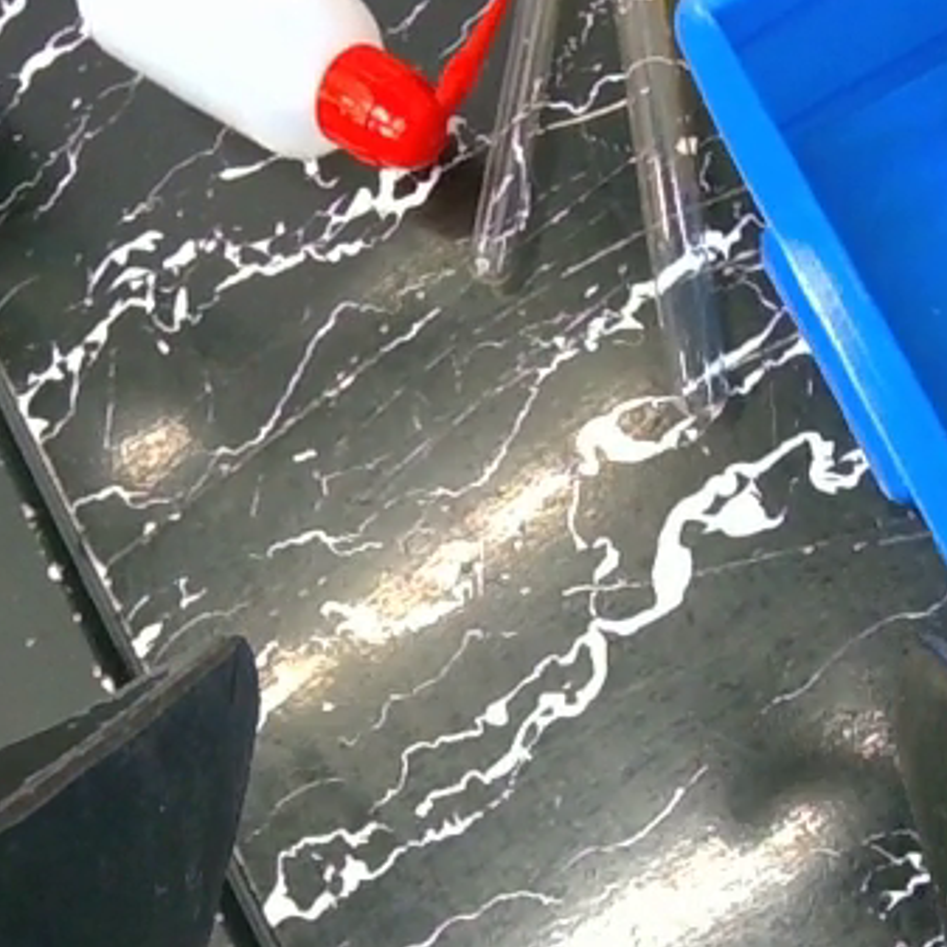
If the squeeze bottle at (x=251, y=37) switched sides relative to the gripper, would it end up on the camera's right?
yes

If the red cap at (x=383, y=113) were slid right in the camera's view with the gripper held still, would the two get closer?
yes

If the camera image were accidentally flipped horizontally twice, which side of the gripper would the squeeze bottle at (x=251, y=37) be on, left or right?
left

